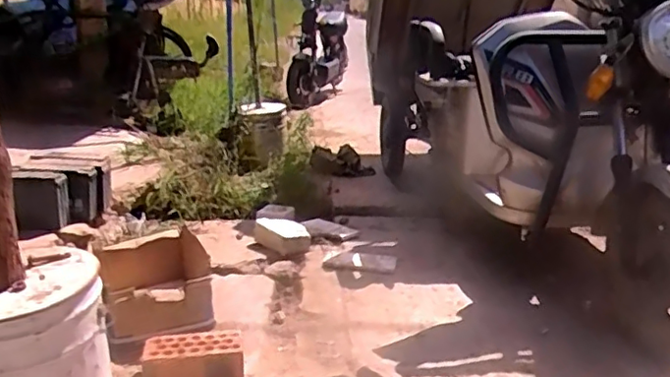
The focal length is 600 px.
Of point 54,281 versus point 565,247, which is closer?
point 54,281

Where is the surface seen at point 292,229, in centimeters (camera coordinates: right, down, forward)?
(-17.0, 16.4, 237.6)

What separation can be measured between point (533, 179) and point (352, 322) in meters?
0.728

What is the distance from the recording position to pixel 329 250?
2.322 meters

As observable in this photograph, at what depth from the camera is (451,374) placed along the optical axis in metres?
1.532

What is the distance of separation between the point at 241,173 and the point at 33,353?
196.9cm

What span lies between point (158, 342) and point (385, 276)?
938 millimetres

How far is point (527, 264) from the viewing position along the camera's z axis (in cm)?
205.6

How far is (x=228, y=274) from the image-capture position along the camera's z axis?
2.078 meters

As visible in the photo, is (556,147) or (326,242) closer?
(556,147)

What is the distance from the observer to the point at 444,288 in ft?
6.640

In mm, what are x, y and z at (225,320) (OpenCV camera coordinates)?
(-319, 383, 1744)

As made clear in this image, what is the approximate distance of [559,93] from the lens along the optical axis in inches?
73.86

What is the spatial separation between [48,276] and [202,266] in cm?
62.7

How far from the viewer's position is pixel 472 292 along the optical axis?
6.582 ft

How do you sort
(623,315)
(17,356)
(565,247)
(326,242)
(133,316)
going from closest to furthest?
(17,356) → (133,316) → (623,315) → (565,247) → (326,242)

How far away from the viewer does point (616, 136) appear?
1.732 metres

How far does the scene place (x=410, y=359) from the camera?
1596 mm

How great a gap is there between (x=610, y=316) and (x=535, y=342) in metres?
0.304

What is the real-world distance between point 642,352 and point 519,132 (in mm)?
723

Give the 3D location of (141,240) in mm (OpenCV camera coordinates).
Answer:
(-618, 167, 1918)

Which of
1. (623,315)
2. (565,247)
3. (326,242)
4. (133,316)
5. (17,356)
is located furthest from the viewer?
(326,242)
